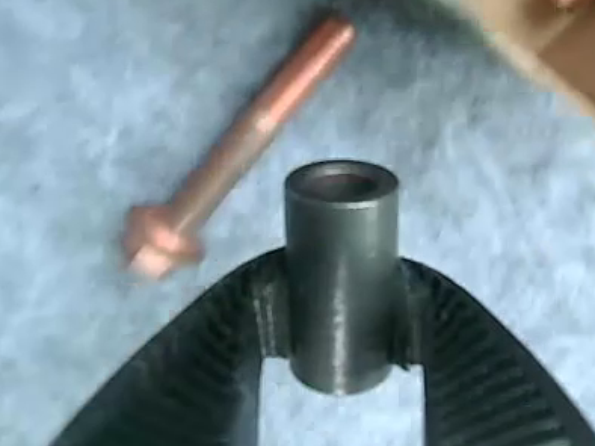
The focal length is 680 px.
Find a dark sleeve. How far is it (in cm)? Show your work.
Position in the image: (343, 233)
Endpoints: (339, 161), (352, 394)
Apparent size = sqrt((352 - 339)^2 + (394 - 161)^2) = 233 px
Actual size: about 3.9 cm
Depth = focal length * actual size / apparent size = 680 * 3.9 / 233 = 11.4 cm
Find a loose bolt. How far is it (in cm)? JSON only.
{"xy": [243, 154], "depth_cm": 15.3}
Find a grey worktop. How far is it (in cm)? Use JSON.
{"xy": [17, 5], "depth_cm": 14.9}
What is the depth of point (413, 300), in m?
0.112
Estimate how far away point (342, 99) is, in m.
0.159
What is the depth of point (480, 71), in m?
0.158
